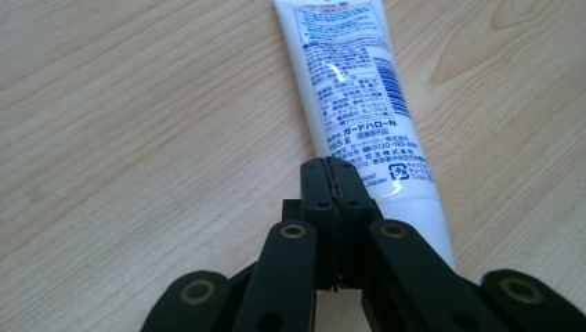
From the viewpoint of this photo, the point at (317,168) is 97 mm away.
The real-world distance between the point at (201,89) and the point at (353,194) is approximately 103 mm.
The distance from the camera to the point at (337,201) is 83 mm.
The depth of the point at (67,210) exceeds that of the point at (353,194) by 46 mm.
